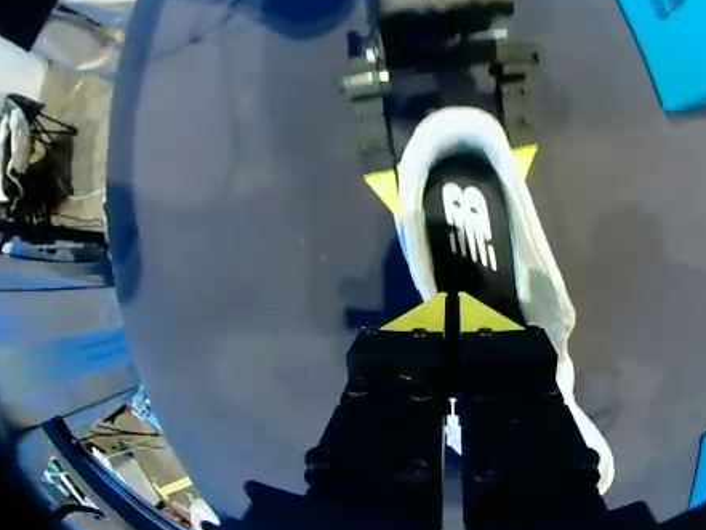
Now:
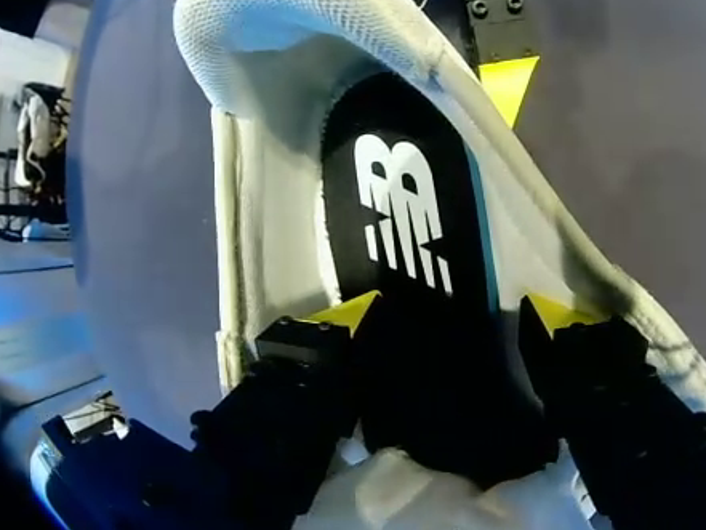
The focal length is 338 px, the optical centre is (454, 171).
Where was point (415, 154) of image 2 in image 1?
[477, 194]
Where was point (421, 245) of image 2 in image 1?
[480, 244]
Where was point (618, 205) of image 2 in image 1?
[577, 221]
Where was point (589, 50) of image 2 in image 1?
[560, 130]
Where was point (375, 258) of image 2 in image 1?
[454, 251]
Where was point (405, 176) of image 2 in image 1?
[472, 208]
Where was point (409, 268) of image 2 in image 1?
[472, 256]
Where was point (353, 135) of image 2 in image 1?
[440, 182]
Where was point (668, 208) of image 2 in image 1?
[607, 222]
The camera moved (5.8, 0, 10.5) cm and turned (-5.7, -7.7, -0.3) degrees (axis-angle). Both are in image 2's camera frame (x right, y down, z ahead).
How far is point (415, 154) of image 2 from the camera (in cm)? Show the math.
In image 1: (477, 194)
Lens distortion: small
Corrected for the turn = (477, 194) rotated by (5.7, 7.7, 0.3) degrees = (523, 161)
Disparity in x = 523 - 415 = 108 px
Pixels from centre = 523 - 454 = 69 px
Depth = (focal length × move right - pixels from centre × move ahead) / disparity = (338 × 5.8 - 69 × 10.5) / 108 = (1960.4 - 724.5) / 108 = 1235.9 / 108 = 11.4 cm
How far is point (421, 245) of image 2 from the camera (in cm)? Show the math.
In image 1: (480, 244)
Lens distortion: small
Corrected for the turn = (480, 244) rotated by (5.7, 7.7, 0.3) degrees = (525, 211)
Disparity in x = 525 - 421 = 104 px
Pixels from centre = 525 - 454 = 71 px
Depth = (focal length × move right - pixels from centre × move ahead) / disparity = (338 × 5.8 - 71 × 10.5) / 104 = (1960.4 - 745.5) / 104 = 1214.9 / 104 = 11.7 cm
